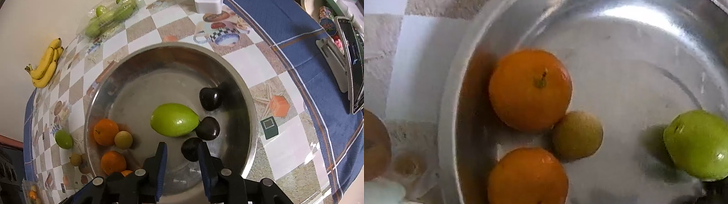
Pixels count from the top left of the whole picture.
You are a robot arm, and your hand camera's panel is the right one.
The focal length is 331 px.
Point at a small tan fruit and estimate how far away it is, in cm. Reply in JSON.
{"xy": [576, 135], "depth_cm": 15.9}
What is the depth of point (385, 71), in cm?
15.3
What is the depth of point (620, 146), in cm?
19.0
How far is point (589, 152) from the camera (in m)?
0.16
